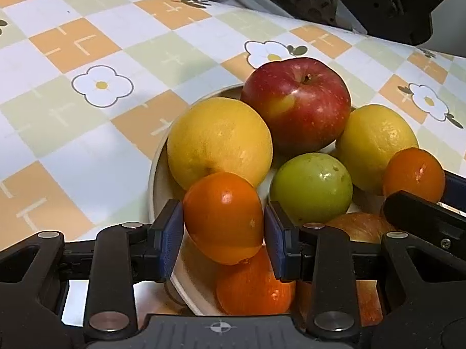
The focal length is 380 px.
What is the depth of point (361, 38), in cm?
42.2
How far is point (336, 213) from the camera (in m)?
0.19
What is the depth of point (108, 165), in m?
0.22
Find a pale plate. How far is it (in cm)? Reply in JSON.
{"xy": [158, 183], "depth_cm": 19.1}
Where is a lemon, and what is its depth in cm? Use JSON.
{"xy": [375, 144], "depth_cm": 21.9}
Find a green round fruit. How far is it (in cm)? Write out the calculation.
Position in the image: (311, 186)
Endpoints: (269, 191), (352, 184)
Size in the image = √((352 - 269)² + (191 - 184)²) = 83 px
Actual size ≈ 4.5 cm
Distance from the camera = focal length × actual size / size in the image = 380 × 4.5 / 83 = 20.6 cm
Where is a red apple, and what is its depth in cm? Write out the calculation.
Position in the image: (297, 104)
Endpoints: (273, 61), (328, 144)
Size in the image = √((328 - 273)² + (144 - 61)²) = 100 px
Actual size ≈ 6.1 cm
Distance from the camera = focal length × actual size / size in the image = 380 × 6.1 / 100 = 23.2 cm
